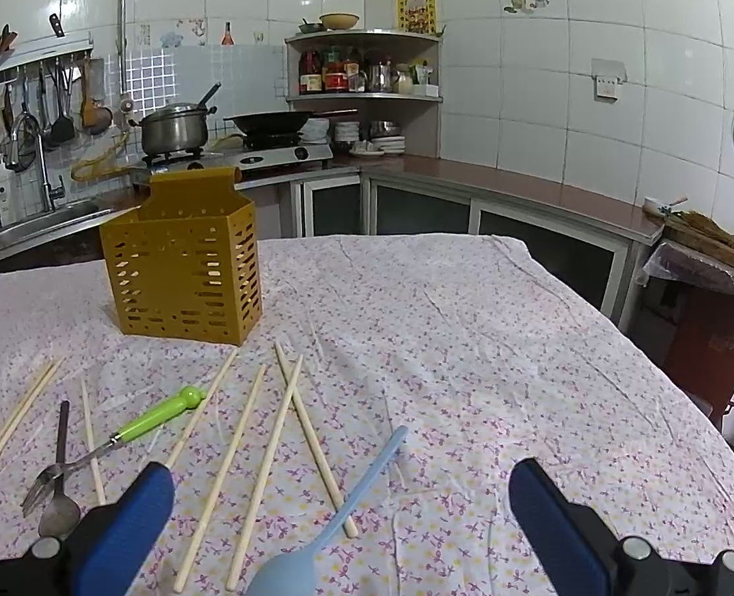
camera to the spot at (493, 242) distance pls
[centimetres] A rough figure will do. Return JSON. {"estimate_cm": 69}
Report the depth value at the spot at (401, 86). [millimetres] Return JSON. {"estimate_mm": 1753}
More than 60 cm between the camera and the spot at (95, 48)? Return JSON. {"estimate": true}
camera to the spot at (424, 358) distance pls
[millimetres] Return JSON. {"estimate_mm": 374}
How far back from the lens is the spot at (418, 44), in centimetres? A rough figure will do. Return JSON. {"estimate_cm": 173}
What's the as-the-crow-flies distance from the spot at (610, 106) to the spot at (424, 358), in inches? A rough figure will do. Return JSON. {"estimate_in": 60}
